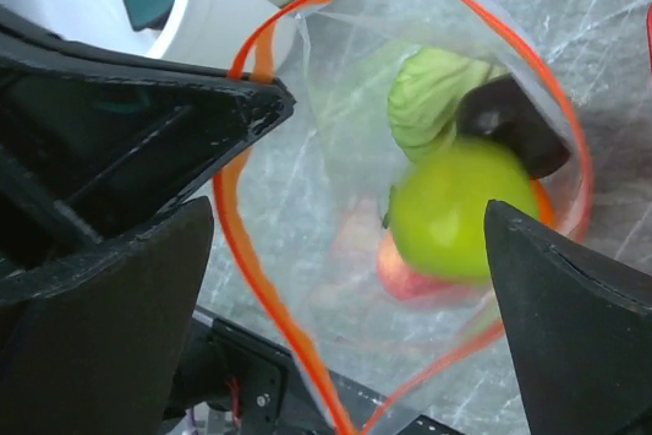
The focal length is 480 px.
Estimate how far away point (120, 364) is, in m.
0.096
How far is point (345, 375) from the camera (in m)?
0.451
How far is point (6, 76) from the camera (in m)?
0.140
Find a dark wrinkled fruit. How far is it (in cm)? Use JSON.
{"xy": [496, 112], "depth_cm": 27.1}
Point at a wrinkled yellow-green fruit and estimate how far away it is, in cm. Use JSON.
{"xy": [439, 204], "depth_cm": 27.3}
